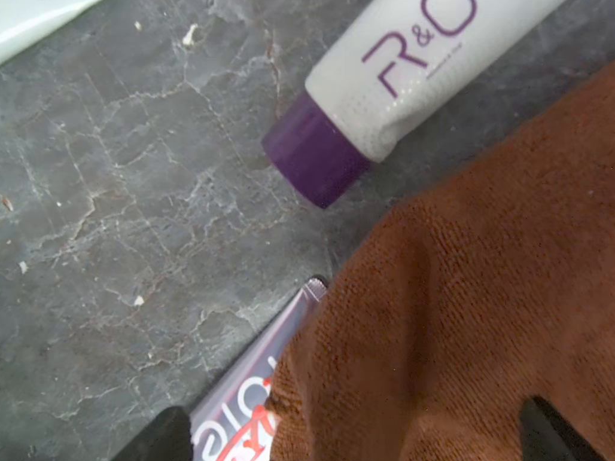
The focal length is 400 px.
<question>If someone wants to set a spoon beside the tube at (246, 443) on the side opposite the gripper, which side, right or left, in the camera's view should they use?</question>
<answer>Left.</answer>
<question>Answer true or false: in the wrist camera view, the gripper is to the right of the tube at (246, 443).</question>
<answer>True.</answer>
